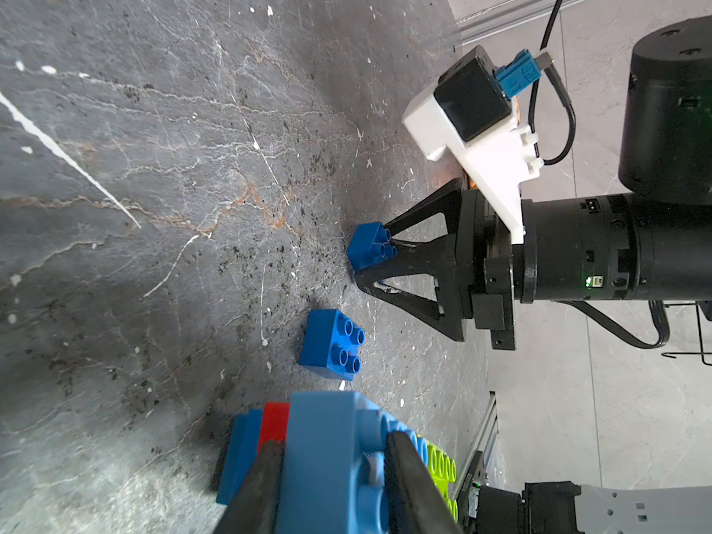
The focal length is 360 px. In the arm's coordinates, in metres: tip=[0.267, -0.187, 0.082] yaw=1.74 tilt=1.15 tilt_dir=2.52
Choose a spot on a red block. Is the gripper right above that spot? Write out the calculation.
Red block: pixel (276, 410)
Spot straight below the gripper: (333, 460)
Offset right in the image ≈ 0.015 m (measured parallel to the ground, though from here the point appears left of the landing spot)
Offset up in the image ≈ 0.007 m
Image right, in the arm's axes = (cos(yaw), sin(yaw)) = (cos(1.74), sin(1.74)) = (-0.168, 0.986)
Image up, in the arm's axes = (-sin(yaw), cos(yaw)) = (-0.986, -0.168)
Move = offset right · image right + offset up · image up = 0.015 · (-0.168, 0.986) + 0.007 · (-0.986, -0.168) = (-0.009, 0.014) m
Goal = tip + move = (0.267, -0.187) + (-0.009, 0.014) = (0.258, -0.173) m
Distance to move = √((-0.009)² + 0.014²) = 0.017 m
Lined up (within 0.02 m)? 0.017 < 0.02, so yes
